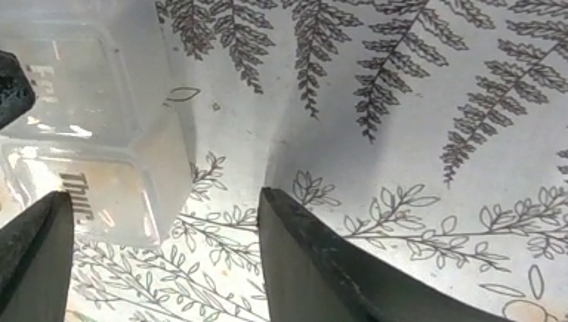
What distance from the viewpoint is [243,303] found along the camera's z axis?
18.4 centimetres

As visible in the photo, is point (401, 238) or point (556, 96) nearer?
point (556, 96)

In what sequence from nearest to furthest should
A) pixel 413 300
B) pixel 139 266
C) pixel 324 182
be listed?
1. pixel 413 300
2. pixel 324 182
3. pixel 139 266

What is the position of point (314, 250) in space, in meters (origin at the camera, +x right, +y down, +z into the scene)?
(0.004, 0.014, 0.105)

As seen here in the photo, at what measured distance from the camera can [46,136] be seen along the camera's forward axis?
0.134 meters

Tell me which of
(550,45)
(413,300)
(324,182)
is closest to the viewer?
(413,300)

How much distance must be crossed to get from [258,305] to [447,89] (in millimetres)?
85

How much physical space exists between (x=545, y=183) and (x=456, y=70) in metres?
0.030

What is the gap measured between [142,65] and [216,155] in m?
0.034

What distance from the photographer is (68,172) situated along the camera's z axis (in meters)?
0.139

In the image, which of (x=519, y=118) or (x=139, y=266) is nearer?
(x=519, y=118)

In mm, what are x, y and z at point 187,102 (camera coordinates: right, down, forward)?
(-23, -14, 147)

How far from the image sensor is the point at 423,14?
0.121 metres

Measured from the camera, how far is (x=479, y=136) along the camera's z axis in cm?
13.3

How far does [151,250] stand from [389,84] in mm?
88

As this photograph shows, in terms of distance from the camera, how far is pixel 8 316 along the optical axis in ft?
0.282

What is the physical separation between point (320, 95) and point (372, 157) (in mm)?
18

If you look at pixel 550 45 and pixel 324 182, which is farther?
pixel 324 182

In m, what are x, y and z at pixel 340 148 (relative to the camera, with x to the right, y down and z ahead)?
(0.012, -0.003, 0.143)

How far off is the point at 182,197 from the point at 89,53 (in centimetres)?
4.9

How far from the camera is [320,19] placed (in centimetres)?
12.7

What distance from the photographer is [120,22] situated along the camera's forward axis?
11.9cm

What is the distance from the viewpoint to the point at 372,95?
0.438ft
